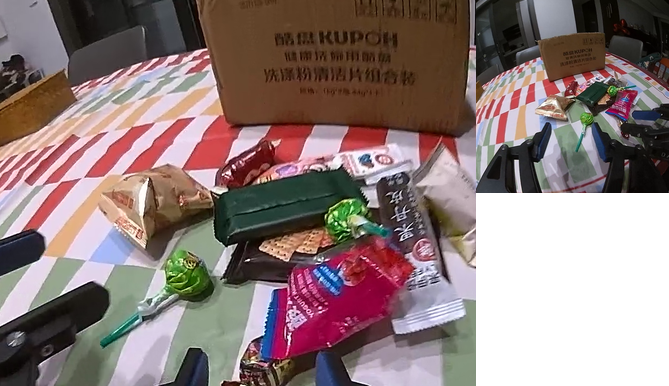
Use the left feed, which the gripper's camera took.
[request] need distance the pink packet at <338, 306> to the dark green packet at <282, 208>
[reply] 75 millimeters
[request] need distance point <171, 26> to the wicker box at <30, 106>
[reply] 2537 millimeters
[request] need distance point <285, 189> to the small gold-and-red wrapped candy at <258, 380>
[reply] 116 millimeters
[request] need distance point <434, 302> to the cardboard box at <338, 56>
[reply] 217 millimeters
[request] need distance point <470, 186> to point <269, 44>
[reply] 201 millimeters
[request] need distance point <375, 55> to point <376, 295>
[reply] 212 millimeters
